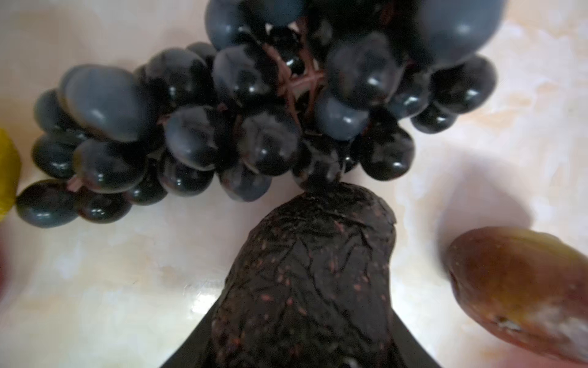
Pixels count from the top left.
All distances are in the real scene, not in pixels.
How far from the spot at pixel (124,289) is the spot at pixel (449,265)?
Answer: 6 inches
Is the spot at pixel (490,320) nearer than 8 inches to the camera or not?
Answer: yes
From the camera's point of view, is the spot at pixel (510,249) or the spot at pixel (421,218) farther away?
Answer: the spot at pixel (421,218)
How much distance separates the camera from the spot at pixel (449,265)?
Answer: 4 inches
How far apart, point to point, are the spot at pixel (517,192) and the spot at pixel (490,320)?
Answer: 3 inches
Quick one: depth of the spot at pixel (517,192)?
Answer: 4 inches
